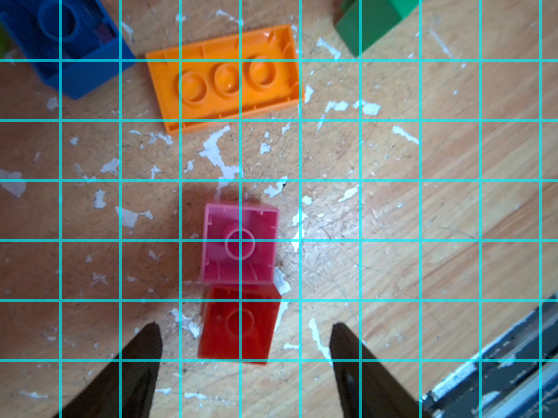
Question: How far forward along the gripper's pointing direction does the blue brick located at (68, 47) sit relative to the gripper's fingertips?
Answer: 40 mm.

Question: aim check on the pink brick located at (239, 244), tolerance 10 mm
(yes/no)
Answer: No.

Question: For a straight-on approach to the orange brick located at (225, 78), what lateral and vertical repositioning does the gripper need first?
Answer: Left: 9 mm and up: 87 mm.

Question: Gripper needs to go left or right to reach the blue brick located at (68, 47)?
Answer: Left.

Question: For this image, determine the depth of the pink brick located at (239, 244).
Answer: 105 mm.

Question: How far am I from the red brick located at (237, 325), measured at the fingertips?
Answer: 15 mm.

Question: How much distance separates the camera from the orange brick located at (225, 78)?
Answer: 105 mm.

